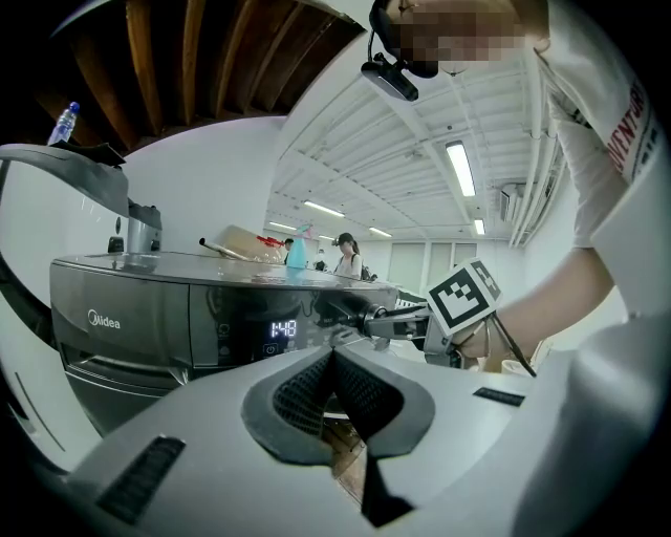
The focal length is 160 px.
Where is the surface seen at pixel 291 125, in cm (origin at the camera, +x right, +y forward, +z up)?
(-45.7, 138.2, 161.0)

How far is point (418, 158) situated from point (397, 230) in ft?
10.833

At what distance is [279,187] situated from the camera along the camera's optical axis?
3.515 metres

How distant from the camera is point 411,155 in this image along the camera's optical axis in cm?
147.3

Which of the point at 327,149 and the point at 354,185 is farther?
the point at 354,185

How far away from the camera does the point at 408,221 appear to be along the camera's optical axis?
421.3cm

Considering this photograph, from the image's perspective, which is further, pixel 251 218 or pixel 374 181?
pixel 374 181

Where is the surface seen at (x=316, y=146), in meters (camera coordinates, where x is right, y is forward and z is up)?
(-0.252, 2.022, 1.843)

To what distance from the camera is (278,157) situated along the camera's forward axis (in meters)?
2.030

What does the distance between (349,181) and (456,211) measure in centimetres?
263.5

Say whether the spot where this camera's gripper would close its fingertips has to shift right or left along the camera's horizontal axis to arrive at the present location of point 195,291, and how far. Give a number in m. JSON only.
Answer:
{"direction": "left", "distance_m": 0.142}

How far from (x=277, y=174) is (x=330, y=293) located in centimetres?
354.9

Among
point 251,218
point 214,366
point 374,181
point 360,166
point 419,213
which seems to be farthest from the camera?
point 419,213

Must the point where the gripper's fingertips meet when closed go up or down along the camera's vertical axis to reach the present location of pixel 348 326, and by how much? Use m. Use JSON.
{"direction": "down", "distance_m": 0.042}

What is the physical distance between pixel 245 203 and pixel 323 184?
2.163 meters

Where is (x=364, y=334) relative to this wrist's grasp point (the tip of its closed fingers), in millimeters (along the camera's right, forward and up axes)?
(50, 166, -66)

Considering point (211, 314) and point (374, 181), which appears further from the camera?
point (374, 181)

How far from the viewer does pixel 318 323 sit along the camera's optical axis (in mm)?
213

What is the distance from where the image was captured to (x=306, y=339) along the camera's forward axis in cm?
20.0

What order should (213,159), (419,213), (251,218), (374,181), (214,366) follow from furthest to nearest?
(419,213) → (374,181) → (251,218) → (213,159) → (214,366)

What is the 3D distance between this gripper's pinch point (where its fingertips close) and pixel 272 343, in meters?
0.108

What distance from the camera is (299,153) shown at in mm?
2202

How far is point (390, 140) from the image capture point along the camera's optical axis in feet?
5.508

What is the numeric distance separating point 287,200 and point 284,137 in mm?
2747

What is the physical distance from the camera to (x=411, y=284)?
14.835ft

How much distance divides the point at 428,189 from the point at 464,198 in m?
0.824

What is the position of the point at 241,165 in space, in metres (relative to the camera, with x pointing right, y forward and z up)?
(-0.927, 1.312, 1.059)
